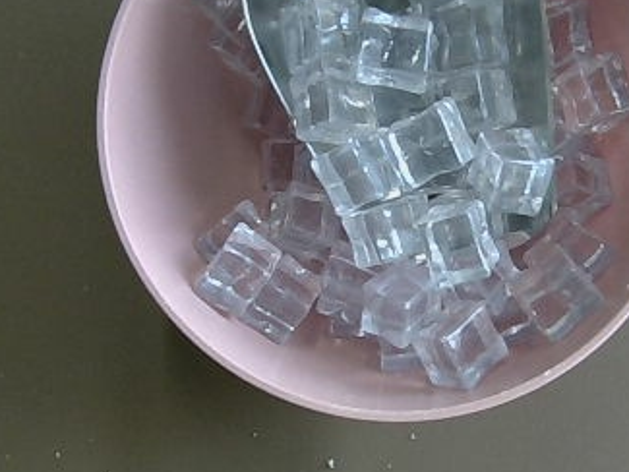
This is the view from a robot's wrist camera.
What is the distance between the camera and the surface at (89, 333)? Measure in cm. Roughly 40.5 centimeters
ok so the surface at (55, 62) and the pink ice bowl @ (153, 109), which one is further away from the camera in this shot The surface at (55, 62)
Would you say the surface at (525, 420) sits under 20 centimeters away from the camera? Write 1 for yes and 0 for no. 0
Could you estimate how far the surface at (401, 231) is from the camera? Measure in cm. Roughly 30.7 centimeters
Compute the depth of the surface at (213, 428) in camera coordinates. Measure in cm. Roughly 39.5 centimeters
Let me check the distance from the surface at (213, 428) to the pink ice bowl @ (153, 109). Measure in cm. Roughly 14.5 centimeters
